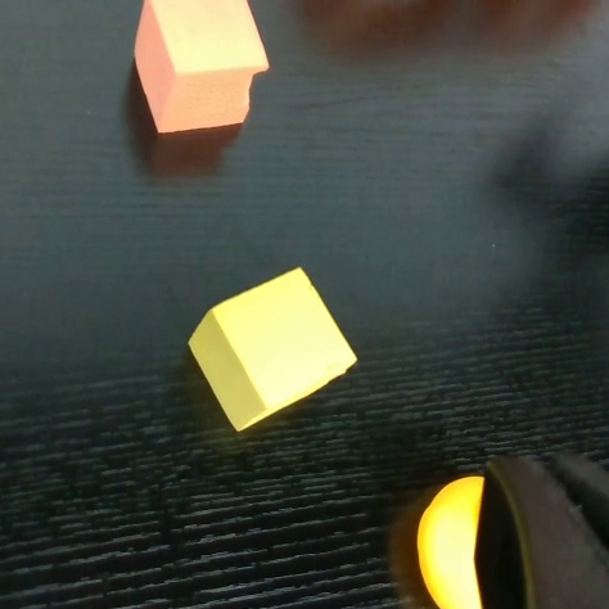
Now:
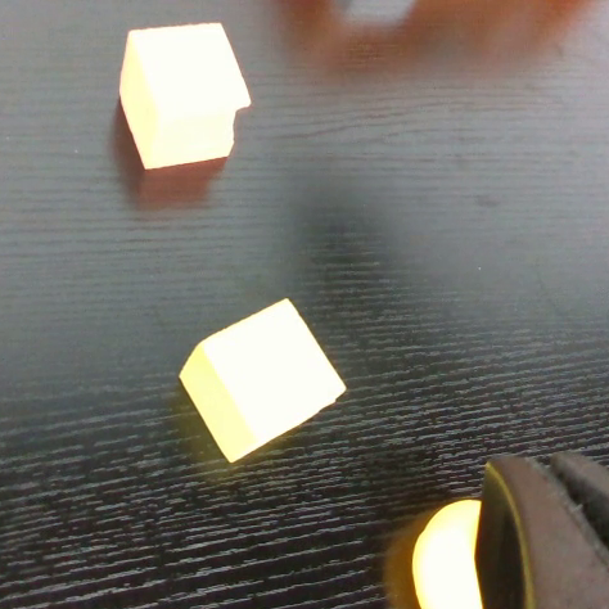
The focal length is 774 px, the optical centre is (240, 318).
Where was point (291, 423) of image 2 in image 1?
[300, 391]
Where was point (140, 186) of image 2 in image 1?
[152, 151]
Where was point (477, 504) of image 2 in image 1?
[481, 484]
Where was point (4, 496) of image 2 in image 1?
[10, 457]
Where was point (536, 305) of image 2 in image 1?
[549, 284]
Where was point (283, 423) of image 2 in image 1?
[292, 392]
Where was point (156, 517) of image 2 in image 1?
[161, 483]
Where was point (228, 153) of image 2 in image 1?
[243, 120]
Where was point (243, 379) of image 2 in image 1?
[253, 347]
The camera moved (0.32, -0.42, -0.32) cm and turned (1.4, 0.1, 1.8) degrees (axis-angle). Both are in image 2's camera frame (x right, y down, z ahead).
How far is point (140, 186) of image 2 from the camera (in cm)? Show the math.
In image 1: (152, 151)
Lens distortion: small
Corrected for the turn = (152, 151) rotated by (-1.4, -0.1, -1.8) degrees = (146, 174)
Disparity in y = 174 − 186 = -12 px
Pixels from centre = 174 − 318 = -144 px
Depth = (focal length × move down − pixels from centre × move ahead) / disparity = (774 × (-0.42) − (-144) × (-0.32)) / (-12) = (-325.08 − 46.08) / (-12) = -371.16 / (-12) = 30.9 cm
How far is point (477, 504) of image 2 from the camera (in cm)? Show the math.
In image 1: (481, 484)
Lens distortion: small
Corrected for the turn = (481, 484) rotated by (-1.4, -0.1, -1.8) degrees = (486, 496)
Disparity in x = 486 − 477 = 9 px, too small to triangulate
Depth by eye ≈ 26.8 cm
